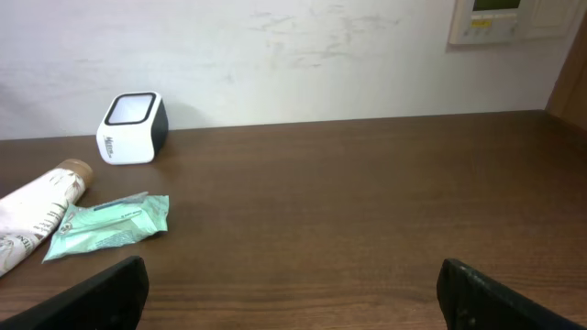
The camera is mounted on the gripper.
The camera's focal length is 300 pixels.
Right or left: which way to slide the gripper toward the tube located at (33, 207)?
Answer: left
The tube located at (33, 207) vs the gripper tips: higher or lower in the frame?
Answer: higher
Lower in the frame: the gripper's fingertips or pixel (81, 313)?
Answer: pixel (81, 313)
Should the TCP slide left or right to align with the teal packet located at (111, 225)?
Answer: left
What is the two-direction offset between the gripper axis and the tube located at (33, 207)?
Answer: left: 12.0 in, down: 4.7 in
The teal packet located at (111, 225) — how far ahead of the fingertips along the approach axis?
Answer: 7.7 in
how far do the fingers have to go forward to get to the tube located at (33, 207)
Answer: 8.6 in
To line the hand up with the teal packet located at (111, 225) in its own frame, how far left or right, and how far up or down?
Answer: left: 7.9 in, down: 5.0 in
